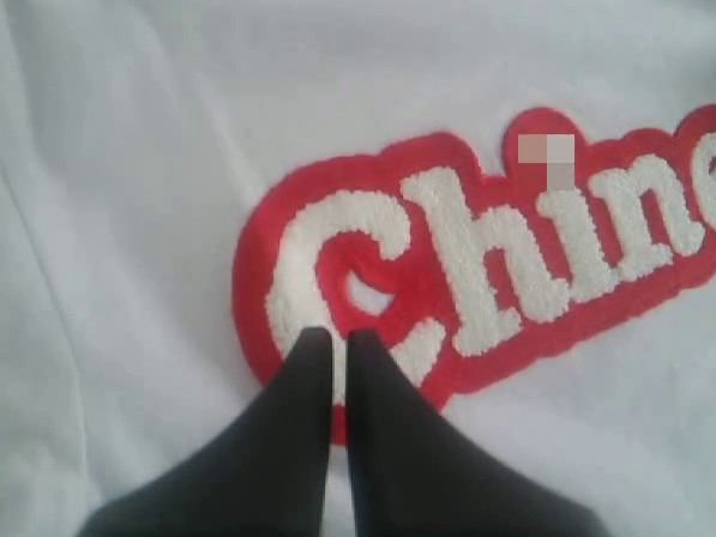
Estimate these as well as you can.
- Estimate how far from the lens the spot at (119, 477) is. Use m.
- 0.151 meters
- What is the depth value of the spot at (269, 188) in m?
- 0.175 meters
- Camera-to-spot at (564, 24) range in m?
- 0.228 meters
